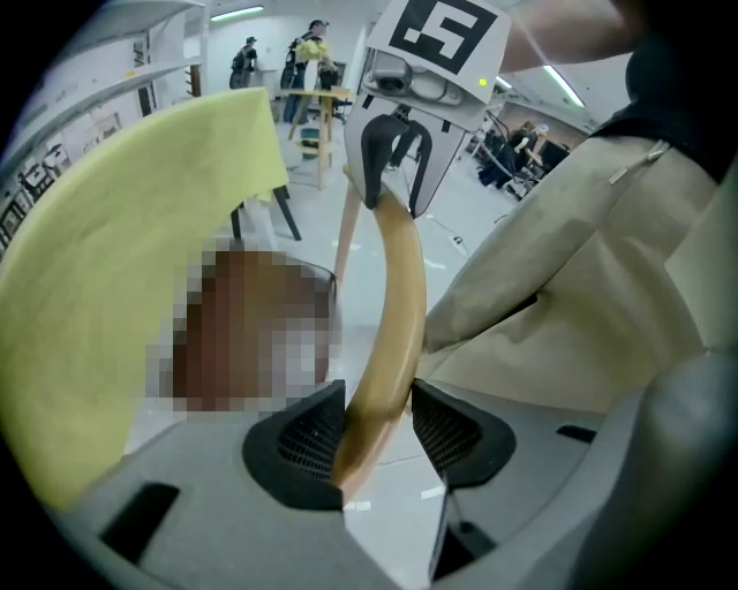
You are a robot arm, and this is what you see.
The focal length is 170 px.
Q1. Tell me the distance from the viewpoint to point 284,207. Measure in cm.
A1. 75.9

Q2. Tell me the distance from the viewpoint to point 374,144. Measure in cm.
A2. 14.2

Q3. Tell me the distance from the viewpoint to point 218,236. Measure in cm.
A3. 91.9

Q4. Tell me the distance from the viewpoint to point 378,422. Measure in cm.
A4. 7.7

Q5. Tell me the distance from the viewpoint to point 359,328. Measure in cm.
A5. 91.7

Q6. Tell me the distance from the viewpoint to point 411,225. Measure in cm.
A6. 15.4

